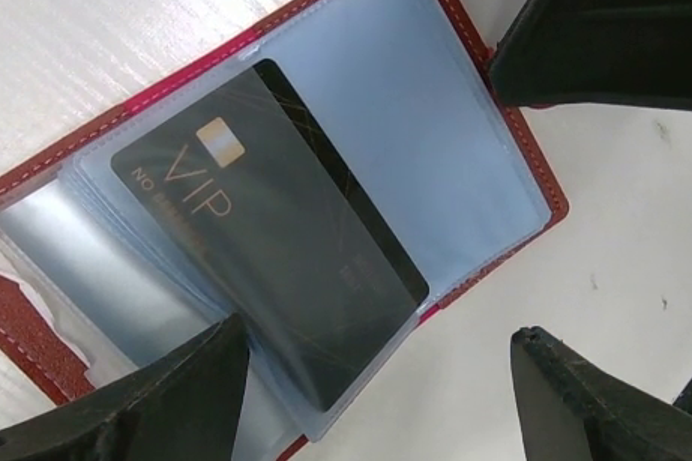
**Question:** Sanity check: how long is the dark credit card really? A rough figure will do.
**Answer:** approx. 0.08 m

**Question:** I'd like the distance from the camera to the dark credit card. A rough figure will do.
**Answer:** approx. 0.15 m

